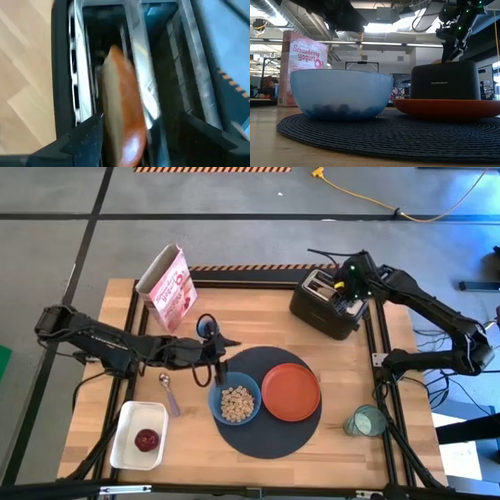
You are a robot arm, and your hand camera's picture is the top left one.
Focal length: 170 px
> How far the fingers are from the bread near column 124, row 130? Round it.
About 1 cm straight-line.
